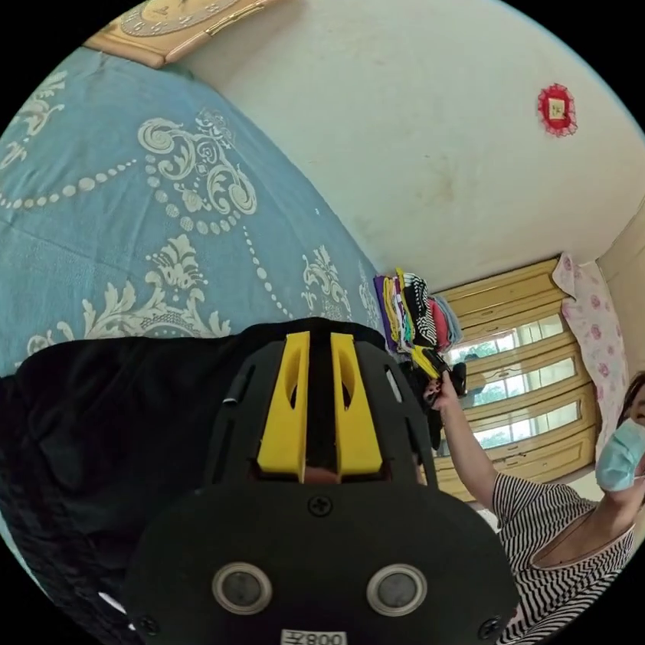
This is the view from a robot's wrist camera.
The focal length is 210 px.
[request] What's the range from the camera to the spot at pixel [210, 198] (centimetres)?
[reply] 22.6 centimetres
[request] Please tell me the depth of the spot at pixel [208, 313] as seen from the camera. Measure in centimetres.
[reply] 19.2 centimetres
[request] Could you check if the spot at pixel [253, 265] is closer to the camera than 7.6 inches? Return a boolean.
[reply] false
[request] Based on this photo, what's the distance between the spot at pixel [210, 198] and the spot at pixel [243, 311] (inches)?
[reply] 6.1 inches
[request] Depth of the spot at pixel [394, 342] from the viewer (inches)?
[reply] 35.0 inches
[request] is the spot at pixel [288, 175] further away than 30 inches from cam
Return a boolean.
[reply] false
